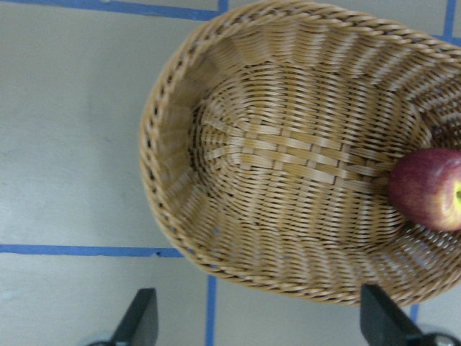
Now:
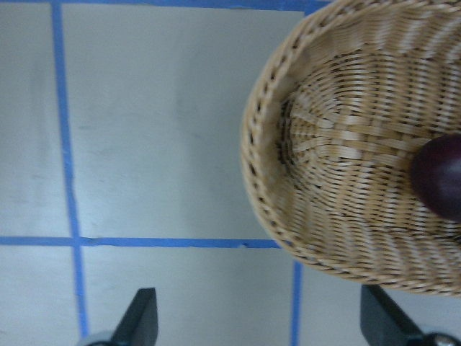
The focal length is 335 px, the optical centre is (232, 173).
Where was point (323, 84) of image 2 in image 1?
[233, 93]
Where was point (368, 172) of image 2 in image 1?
[280, 182]
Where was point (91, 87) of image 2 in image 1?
out of view
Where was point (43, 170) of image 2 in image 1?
out of view
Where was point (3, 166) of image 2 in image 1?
out of view
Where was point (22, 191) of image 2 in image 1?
out of view
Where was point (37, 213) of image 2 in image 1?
out of view
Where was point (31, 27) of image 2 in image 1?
out of view
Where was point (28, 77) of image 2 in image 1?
out of view
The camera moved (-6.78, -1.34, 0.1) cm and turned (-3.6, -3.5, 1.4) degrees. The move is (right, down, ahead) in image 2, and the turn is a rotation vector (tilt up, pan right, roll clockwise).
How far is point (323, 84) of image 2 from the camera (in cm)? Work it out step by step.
Match in image 1: (233, 93)
Lens distortion: small
Corrected for the turn = (233, 93) rotated by (3.6, 3.5, -1.4) degrees = (251, 70)
Shift in x = 251 - 323 = -72 px
Pixels from centre = 251 - 232 = 19 px
Depth = (focal length * move right - pixels from centre * move ahead) / shift = (335 * (-6.78) - 19 * 0.1) / (-72) = (-2271.3 - 1.9) / (-72) = -2273.2 / (-72) = 31.6 cm
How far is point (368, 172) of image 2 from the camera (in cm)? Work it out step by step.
Match in image 1: (280, 182)
Lens distortion: small
Corrected for the turn = (280, 182) rotated by (3.6, 3.5, -1.4) degrees = (301, 159)
Shift in x = 301 - 368 = -67 px
Pixels from centre = 301 - 232 = 69 px
Depth = (focal length * move right - pixels from centre * move ahead) / shift = (335 * (-6.78) - 69 * 0.1) / (-67) = (-2271.3 - 6.9) / (-67) = -2278.2 / (-67) = 34.0 cm
